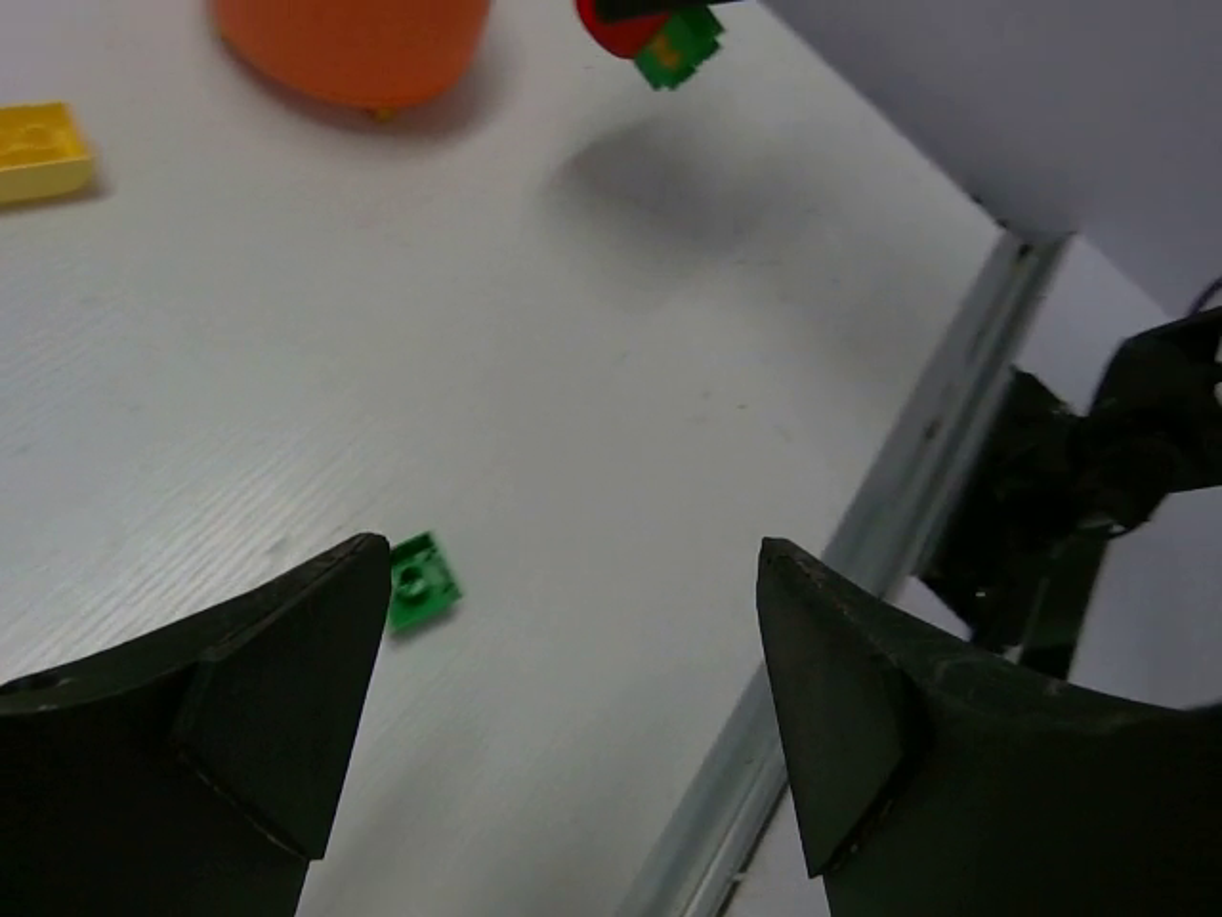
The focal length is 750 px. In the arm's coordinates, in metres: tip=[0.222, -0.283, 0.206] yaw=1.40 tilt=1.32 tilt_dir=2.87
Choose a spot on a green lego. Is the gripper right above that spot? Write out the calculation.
Green lego: pixel (426, 591)
Going straight down, the gripper lands at: (422, 677)
Offset right in the image ≈ -0.005 m
Offset up in the image ≈ 0.033 m
Image right, in the arm's axes = (cos(yaw), sin(yaw)) = (cos(1.40), sin(1.40)) = (0.170, 0.985)
Image up, in the arm's axes = (-sin(yaw), cos(yaw)) = (-0.985, 0.170)
Move = offset right * image right + offset up * image up = -0.005 * (0.170, 0.985) + 0.033 * (-0.985, 0.170) = (-0.033, 0.001) m
New position = tip + move = (0.222, -0.283) + (-0.033, 0.001) = (0.189, -0.282) m
Distance to move = sqrt((-0.033)^2 + 0.001^2) = 0.033 m
Lined up (within 0.02 m)? 0.033 >= 0.02, so no
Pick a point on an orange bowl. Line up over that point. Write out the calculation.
Orange bowl: pixel (350, 52)
Going straight down, the gripper lands at: (422, 677)
Offset right in the image ≈ -0.070 m
Offset up in the image ≈ 0.273 m
Image right, in the arm's axes = (cos(yaw), sin(yaw)) = (cos(1.40), sin(1.40)) = (0.170, 0.985)
Image up, in the arm's axes = (-sin(yaw), cos(yaw)) = (-0.985, 0.170)
Move = offset right * image right + offset up * image up = -0.070 * (0.170, 0.985) + 0.273 * (-0.985, 0.170) = (-0.281, -0.023) m
New position = tip + move = (0.222, -0.283) + (-0.281, -0.023) = (-0.059, -0.306) m
Distance to move = sqrt((-0.281)^2 + (-0.023)^2) = 0.282 m
Lined up before the move (within 0.02 m)? 0.282 >= 0.02, so no
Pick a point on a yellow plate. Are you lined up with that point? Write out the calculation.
Yellow plate: pixel (44, 151)
Going straight down, the gripper lands at: (422, 677)
Offset right in the image ≈ -0.184 m
Offset up in the image ≈ 0.203 m
Image right, in the arm's axes = (cos(yaw), sin(yaw)) = (cos(1.40), sin(1.40)) = (0.170, 0.985)
Image up, in the arm's axes = (-sin(yaw), cos(yaw)) = (-0.985, 0.170)
Move = offset right * image right + offset up * image up = -0.184 * (0.170, 0.985) + 0.203 * (-0.985, 0.170) = (-0.231, -0.147) m
New position = tip + move = (0.222, -0.283) + (-0.231, -0.147) = (-0.009, -0.430) m
Distance to move = sqrt((-0.231)^2 + (-0.147)^2) = 0.274 m
Lined up (within 0.02 m)? 0.274 >= 0.02, so no
